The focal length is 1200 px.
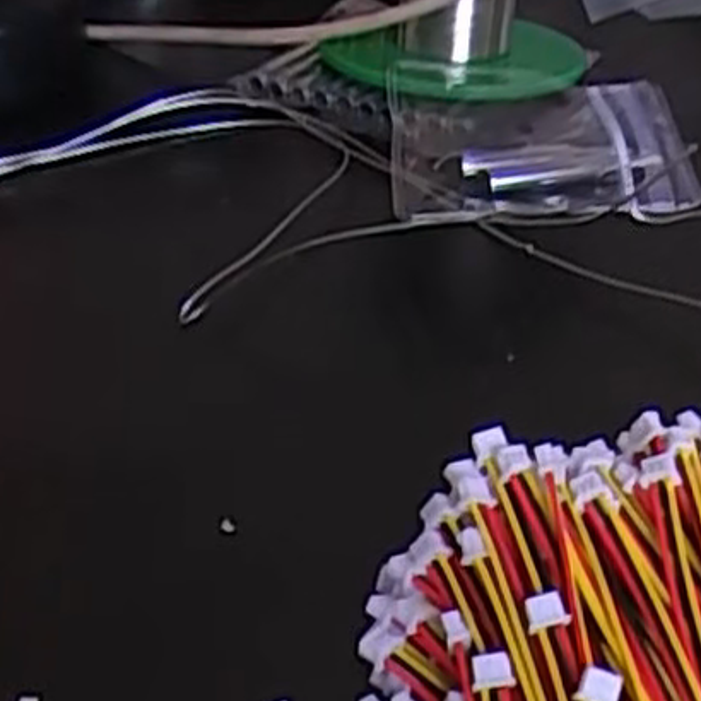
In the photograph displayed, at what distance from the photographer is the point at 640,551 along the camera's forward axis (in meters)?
0.168

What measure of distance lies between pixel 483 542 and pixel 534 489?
0.45 inches

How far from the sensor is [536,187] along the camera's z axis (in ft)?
0.876

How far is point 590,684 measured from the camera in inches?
5.66

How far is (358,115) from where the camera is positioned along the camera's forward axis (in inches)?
11.61

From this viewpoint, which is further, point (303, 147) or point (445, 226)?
point (303, 147)

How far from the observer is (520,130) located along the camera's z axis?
277 mm

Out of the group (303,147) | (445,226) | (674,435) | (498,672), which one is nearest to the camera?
(498,672)

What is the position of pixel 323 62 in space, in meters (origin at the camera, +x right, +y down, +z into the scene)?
(-0.006, -0.071, 0.300)

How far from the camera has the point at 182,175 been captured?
11.67 inches

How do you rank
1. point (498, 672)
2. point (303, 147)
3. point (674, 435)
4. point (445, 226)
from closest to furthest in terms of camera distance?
point (498, 672), point (674, 435), point (445, 226), point (303, 147)

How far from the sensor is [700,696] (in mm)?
151

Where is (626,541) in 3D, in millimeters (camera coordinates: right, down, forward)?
(39, 27, 169)

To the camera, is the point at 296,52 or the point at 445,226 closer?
the point at 445,226

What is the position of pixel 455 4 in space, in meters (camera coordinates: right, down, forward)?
(0.025, -0.083, 0.288)

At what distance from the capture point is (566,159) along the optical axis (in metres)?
0.268

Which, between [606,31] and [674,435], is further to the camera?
[606,31]

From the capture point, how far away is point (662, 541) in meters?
0.168

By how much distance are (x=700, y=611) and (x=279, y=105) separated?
183mm

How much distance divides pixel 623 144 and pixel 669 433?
113 millimetres

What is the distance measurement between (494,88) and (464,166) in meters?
0.027

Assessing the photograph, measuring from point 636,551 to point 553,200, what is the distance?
114mm
